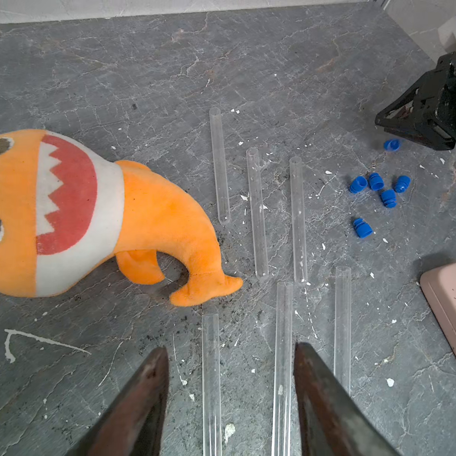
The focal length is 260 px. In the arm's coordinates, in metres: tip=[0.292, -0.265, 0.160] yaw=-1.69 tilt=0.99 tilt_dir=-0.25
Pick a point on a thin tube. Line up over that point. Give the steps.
Thin tube: at (210, 320)
Spot straight below the gripper: (199, 365)
Offset right in the image ≈ 0.008 m
Offset up in the image ≈ 0.035 m
Image right, in the arm's axes = (cos(yaw), sin(yaw)) = (cos(-1.69), sin(-1.69)) = (-0.119, -0.993)
Image up, in the arm's axes = (-sin(yaw), cos(yaw)) = (0.993, -0.119)
Move = offset right × image right + offset up × image up = 0.008 × (-0.119, -0.993) + 0.035 × (0.993, -0.119) = (0.034, -0.012) m
New position = tip + move = (0.292, -0.265) + (0.034, -0.012) = (0.326, -0.277) m
Distance to move = √(0.034² + (-0.012)²) = 0.036 m
Already lined up (within 0.02 m)? 0.036 ≥ 0.02, so no
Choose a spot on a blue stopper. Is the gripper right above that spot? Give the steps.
Blue stopper: at (357, 186)
Spot straight below the gripper: (199, 365)
Offset right in the image ≈ 0.184 m
Offset up in the image ≈ 0.185 m
Image right, in the arm's axes = (cos(yaw), sin(yaw)) = (cos(-1.69), sin(-1.69)) = (-0.119, -0.993)
Image up, in the arm's axes = (-sin(yaw), cos(yaw)) = (0.993, -0.119)
Move = offset right × image right + offset up × image up = 0.184 × (-0.119, -0.993) + 0.185 × (0.993, -0.119) = (0.162, -0.205) m
New position = tip + move = (0.292, -0.265) + (0.162, -0.205) = (0.454, -0.470) m
Distance to move = √(0.162² + (-0.205)²) = 0.261 m
Lined up (within 0.02 m)? 0.261 ≥ 0.02, so no
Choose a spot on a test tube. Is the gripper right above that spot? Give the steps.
Test tube: at (215, 114)
Spot straight below the gripper: (199, 365)
Offset right in the image ≈ 0.004 m
Offset up in the image ≈ 0.276 m
Image right, in the arm's axes = (cos(yaw), sin(yaw)) = (cos(-1.69), sin(-1.69)) = (-0.119, -0.993)
Image up, in the arm's axes = (-sin(yaw), cos(yaw)) = (0.993, -0.119)
Move = offset right × image right + offset up × image up = 0.004 × (-0.119, -0.993) + 0.276 × (0.993, -0.119) = (0.274, -0.037) m
New position = tip + move = (0.292, -0.265) + (0.274, -0.037) = (0.566, -0.302) m
Distance to move = √(0.274² + (-0.037)²) = 0.276 m
Lined up (within 0.02 m)? 0.276 ≥ 0.02, so no
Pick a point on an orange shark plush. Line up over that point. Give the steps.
Orange shark plush: at (30, 211)
Spot straight below the gripper: (199, 365)
Offset right in the image ≈ -0.121 m
Offset up in the image ≈ 0.082 m
Image right, in the arm's axes = (cos(yaw), sin(yaw)) = (cos(-1.69), sin(-1.69)) = (-0.119, -0.993)
Image up, in the arm's axes = (-sin(yaw), cos(yaw)) = (0.993, -0.119)
Move = offset right × image right + offset up × image up = -0.121 × (-0.119, -0.993) + 0.082 × (0.993, -0.119) = (0.096, 0.110) m
New position = tip + move = (0.292, -0.265) + (0.096, 0.110) = (0.388, -0.155) m
Distance to move = √(0.096² + 0.110²) = 0.146 m
Already lined up (within 0.02 m)? 0.146 ≥ 0.02, so no
